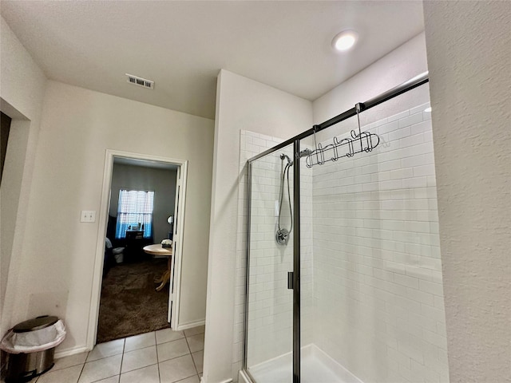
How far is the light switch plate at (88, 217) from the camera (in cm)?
213.3
